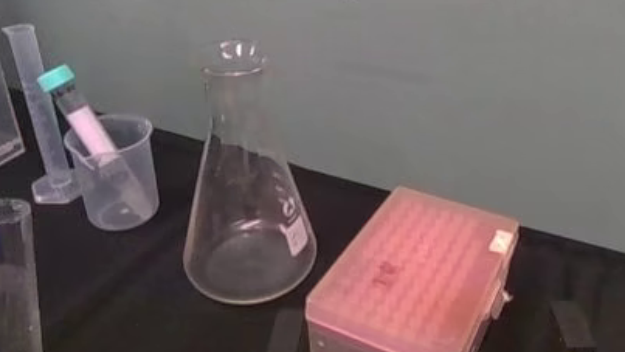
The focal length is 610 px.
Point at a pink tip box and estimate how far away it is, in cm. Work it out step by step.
Position in the image: (408, 298)
Endpoints: (336, 260), (485, 328)
Span in the image = √((485 − 336)² + (328 − 260)²) = 164 px
True span ≈ 8.7 cm
Depth = focal length × true span / span in the image = 610 × 8.7 / 164 = 32.4 cm
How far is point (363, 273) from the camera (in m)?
0.331
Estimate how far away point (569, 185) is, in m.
0.721
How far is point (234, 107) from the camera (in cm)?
33.7
